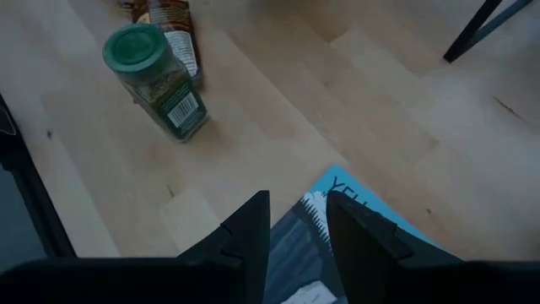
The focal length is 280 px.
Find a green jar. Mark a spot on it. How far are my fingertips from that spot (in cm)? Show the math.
Where the fingertips would meet: pixel (298, 200), depth ≈ 10.9 cm
Green jar: pixel (153, 73), depth ≈ 19.6 cm
Ahead = object depth − fingertip depth = 19.6 − 10.9 = 8.7 cm
Right of the fingertips ≈ -9.6 cm
Down from the fingertips ≈ -7.6 cm
Distance = √(ahead² + right² + down²) = √(8.7² + (-9.6)² + (-7.6)²) = 15.0 cm
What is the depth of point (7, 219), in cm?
25.5
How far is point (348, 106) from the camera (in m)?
0.29
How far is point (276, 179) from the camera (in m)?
0.26
